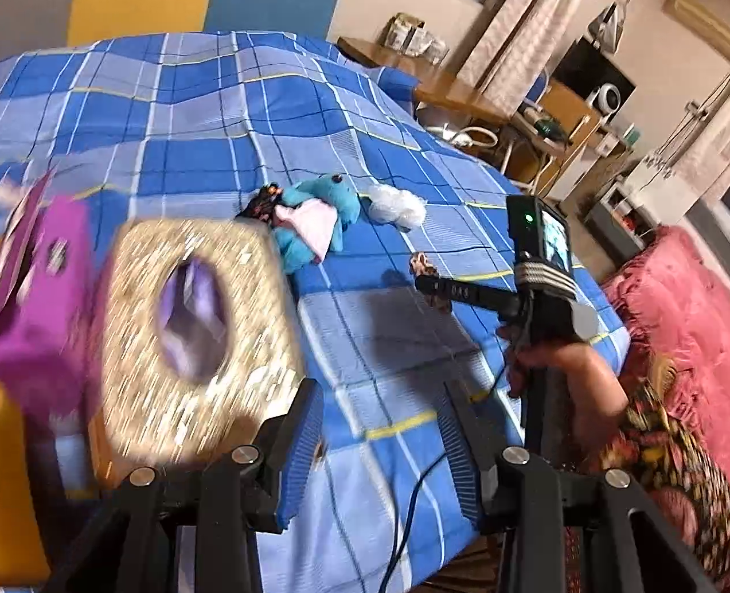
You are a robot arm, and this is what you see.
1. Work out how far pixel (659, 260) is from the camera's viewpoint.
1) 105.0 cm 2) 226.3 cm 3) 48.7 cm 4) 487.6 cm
1)
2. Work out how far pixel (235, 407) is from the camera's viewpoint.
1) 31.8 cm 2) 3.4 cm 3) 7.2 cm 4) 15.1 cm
4)
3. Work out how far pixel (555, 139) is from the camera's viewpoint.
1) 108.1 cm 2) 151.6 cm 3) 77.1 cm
2)
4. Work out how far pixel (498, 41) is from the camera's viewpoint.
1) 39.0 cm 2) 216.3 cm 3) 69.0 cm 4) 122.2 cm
4)
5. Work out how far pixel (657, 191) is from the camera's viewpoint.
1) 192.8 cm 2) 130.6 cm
1)
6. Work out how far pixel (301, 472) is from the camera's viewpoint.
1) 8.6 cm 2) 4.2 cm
1)
